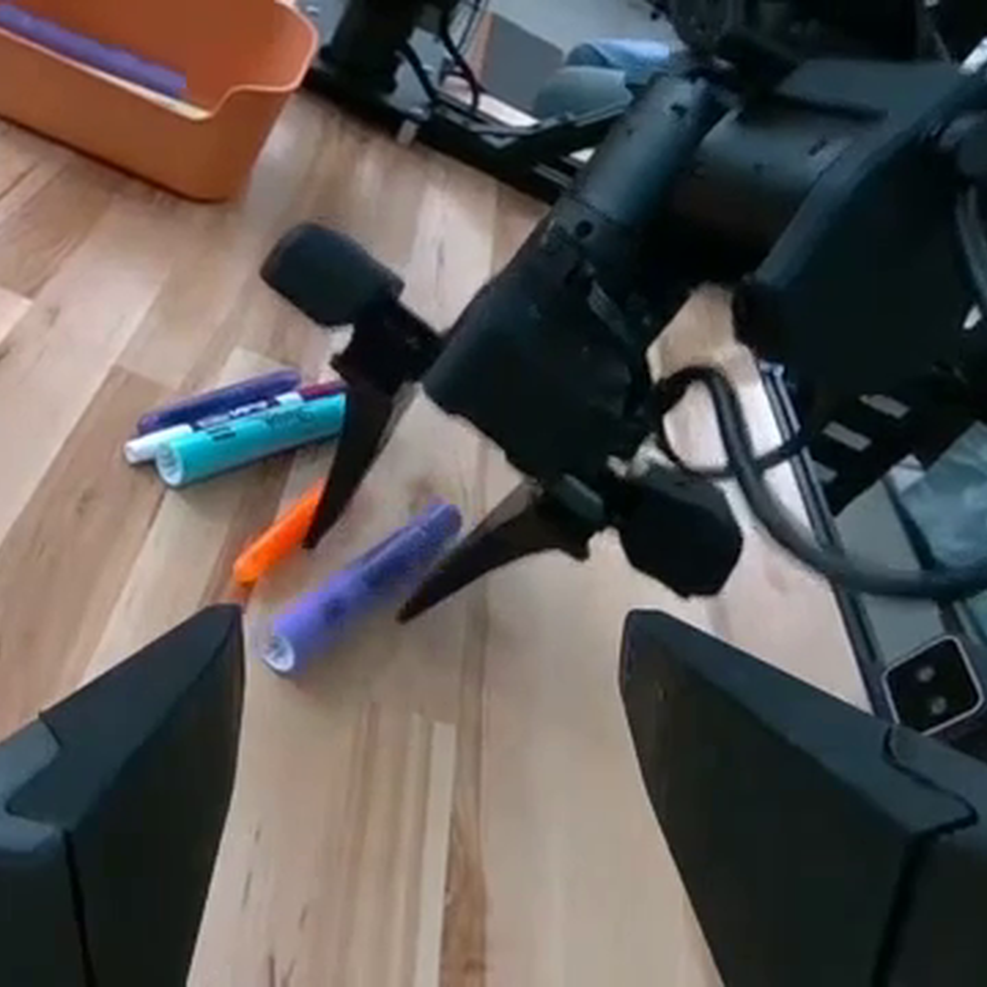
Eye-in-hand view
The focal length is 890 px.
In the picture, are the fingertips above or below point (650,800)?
above
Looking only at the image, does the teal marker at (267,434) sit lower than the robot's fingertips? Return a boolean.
false
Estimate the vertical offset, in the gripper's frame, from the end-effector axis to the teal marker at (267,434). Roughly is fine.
down: 5 centimeters
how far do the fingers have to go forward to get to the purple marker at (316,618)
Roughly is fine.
19 centimeters
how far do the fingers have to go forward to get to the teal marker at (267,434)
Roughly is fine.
27 centimeters
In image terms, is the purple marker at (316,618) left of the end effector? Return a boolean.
true
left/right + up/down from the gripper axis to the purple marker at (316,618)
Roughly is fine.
left: 3 centimeters; down: 9 centimeters
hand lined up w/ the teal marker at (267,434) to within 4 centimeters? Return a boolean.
false
